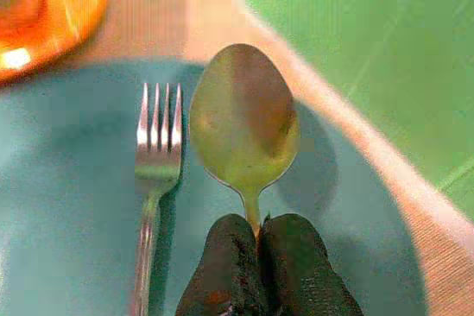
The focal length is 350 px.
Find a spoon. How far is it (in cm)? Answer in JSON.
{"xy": [245, 120], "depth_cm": 12.1}
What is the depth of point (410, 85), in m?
0.168
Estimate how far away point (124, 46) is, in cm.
22.5
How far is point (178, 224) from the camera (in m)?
0.160
